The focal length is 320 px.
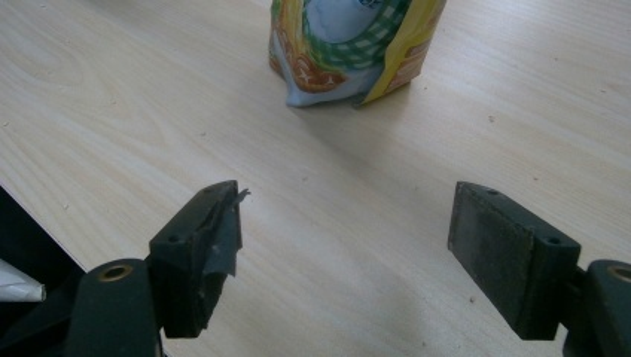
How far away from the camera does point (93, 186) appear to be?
157 mm

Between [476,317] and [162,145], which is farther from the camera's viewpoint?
[162,145]

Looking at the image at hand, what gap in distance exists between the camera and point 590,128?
164 millimetres

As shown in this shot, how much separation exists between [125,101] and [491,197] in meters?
0.191

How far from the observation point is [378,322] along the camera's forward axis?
12.3 cm

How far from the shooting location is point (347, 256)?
136mm

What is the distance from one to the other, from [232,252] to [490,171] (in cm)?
12.7

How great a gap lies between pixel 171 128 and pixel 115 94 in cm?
4.8

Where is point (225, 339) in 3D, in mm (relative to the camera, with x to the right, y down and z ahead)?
(-34, 60, 121)

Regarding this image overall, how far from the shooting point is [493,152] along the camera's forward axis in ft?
0.521

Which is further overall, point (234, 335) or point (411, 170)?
point (411, 170)

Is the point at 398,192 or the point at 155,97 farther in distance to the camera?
the point at 155,97

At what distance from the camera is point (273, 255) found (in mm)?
137

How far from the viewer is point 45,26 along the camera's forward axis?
227 millimetres

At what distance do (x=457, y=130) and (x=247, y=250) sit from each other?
12.0 centimetres

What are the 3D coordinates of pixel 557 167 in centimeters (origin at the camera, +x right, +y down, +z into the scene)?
(11.6, -0.6, 15.3)

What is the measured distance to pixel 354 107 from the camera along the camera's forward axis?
178 mm

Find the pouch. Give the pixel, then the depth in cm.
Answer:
[350,45], 13.2 cm
